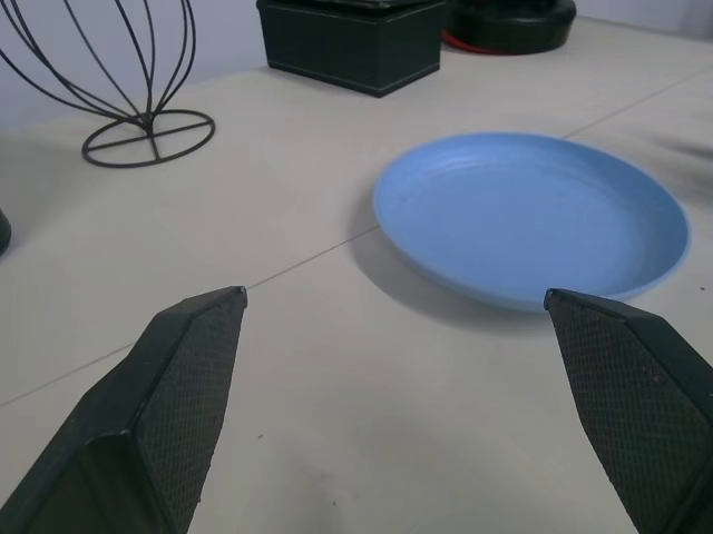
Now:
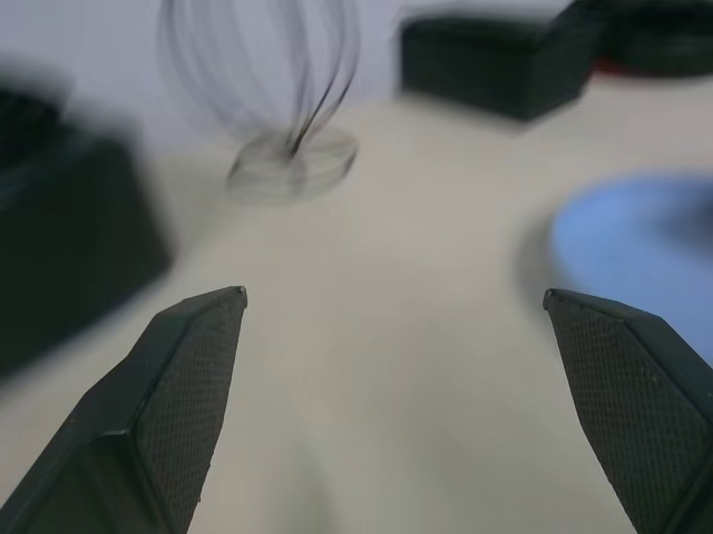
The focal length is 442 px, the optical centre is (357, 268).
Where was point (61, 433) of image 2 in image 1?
on the gripper
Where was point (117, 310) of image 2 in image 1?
out of view
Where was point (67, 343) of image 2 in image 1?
out of view
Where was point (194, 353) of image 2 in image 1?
on the gripper
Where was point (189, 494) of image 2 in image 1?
on the gripper
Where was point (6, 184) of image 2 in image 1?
out of view
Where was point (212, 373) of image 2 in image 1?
on the gripper
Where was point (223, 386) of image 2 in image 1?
on the gripper
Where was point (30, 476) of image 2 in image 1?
on the gripper
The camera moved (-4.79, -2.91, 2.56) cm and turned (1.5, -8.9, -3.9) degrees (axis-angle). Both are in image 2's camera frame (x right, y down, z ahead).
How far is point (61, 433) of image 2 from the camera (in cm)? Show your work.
Match in image 1: it moves with the camera, so can't triangulate
Depth ≈ 5.7 cm
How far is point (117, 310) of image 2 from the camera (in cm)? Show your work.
Match in image 1: out of view, so can't triangulate
Depth ≈ 30.6 cm
